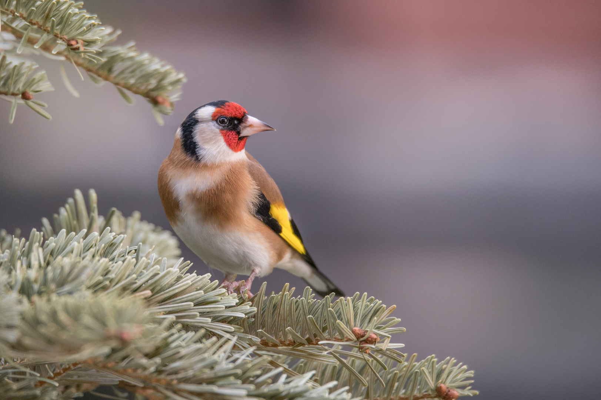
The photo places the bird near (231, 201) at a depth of 9.5 inches.
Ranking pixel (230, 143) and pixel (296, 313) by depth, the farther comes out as pixel (230, 143).
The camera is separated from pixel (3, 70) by 6.8 inches.
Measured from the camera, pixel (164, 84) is 7.9 inches away.
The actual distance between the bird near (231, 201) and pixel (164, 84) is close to 2.2 inches.
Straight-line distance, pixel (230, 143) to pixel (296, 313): 4.1 inches.
